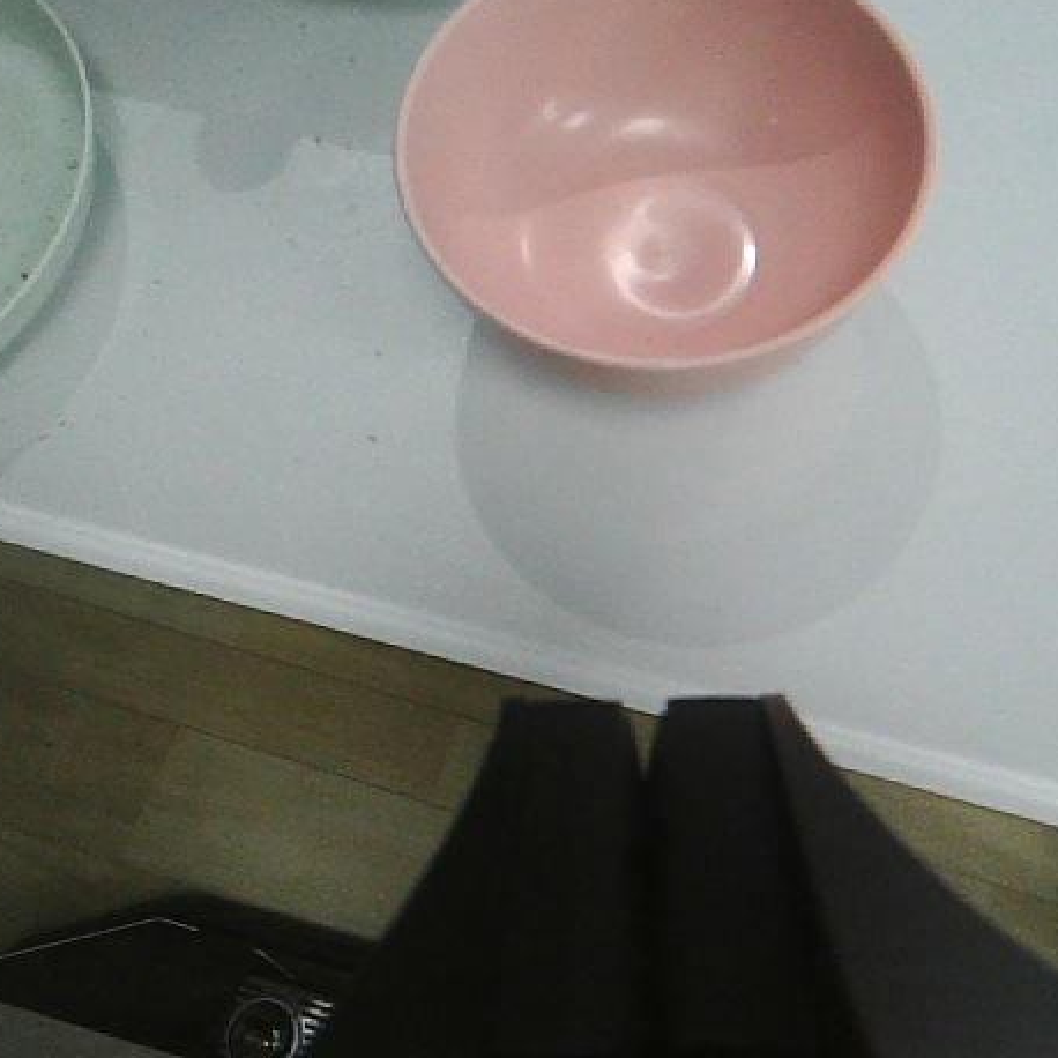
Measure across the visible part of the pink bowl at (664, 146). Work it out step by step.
Actual span ≈ 13.1 cm
Opposite edges: (398, 162), (929, 162)
Span in pixels = 929 - 398 = 531 px
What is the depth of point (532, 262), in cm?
34.2
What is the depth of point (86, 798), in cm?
105.6
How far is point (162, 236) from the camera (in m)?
0.346
